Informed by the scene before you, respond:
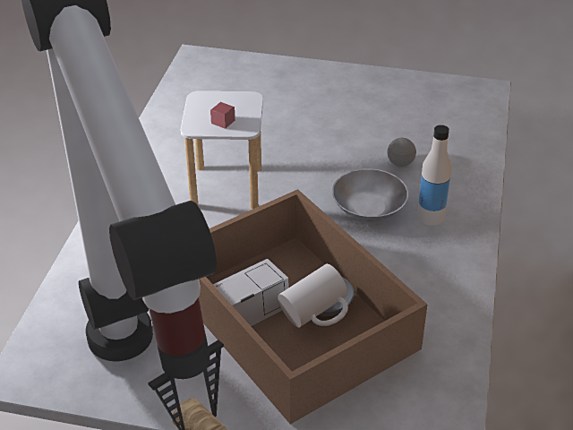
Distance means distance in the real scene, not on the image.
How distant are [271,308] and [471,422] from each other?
429 mm

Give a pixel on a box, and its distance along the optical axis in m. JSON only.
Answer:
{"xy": [255, 291], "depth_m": 1.786}

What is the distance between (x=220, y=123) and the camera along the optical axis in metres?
1.974

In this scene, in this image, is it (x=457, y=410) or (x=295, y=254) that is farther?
(x=295, y=254)

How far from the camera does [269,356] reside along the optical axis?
161.6 cm

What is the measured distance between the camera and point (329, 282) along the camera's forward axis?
69.42 inches

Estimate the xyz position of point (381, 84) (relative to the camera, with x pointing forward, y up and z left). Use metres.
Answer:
(2.474, 0.337, -0.247)

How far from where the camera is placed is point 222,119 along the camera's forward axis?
196.5 centimetres

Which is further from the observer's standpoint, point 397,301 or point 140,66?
point 140,66

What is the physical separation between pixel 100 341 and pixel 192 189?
1.454 ft

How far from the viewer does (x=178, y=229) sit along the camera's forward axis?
110.8 centimetres

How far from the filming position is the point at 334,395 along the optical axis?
1.689 meters

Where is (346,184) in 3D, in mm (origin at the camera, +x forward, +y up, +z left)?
(2120, 69, -134)

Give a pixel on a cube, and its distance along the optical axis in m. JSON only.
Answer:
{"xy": [222, 115], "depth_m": 1.957}

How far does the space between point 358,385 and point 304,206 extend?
1.311ft

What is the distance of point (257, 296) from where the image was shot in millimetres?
1789

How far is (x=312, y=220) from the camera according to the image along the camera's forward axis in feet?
6.325

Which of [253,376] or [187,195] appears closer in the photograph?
[253,376]

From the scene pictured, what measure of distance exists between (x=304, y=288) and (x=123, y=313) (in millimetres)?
332
